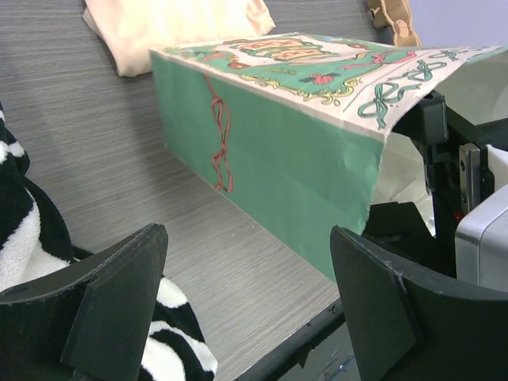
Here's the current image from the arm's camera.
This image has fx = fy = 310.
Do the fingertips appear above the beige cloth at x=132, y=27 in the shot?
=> no
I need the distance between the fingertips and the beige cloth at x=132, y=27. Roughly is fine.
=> 333 millimeters
